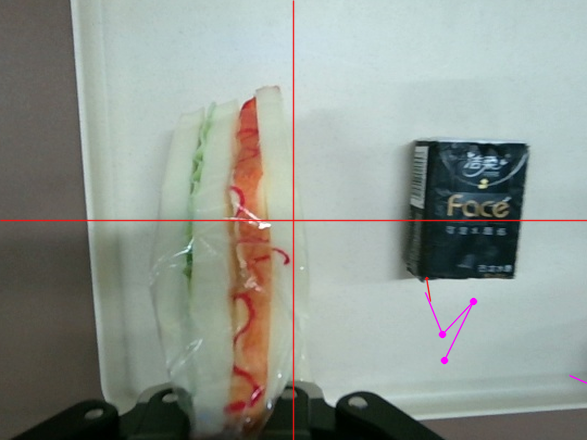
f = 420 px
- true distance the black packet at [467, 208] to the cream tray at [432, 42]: 91 mm.
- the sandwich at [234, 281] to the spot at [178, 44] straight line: 143 mm.
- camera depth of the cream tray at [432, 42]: 223 mm.
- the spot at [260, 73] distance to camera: 216 mm.
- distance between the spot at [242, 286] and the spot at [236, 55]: 139 mm.
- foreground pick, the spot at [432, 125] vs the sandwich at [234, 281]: The sandwich at [234, 281].
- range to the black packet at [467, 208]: 210 mm.
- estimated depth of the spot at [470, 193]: 208 mm.
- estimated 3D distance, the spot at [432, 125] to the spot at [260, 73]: 97 mm.
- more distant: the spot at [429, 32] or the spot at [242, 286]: The spot at [429, 32].
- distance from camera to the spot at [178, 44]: 210 mm.
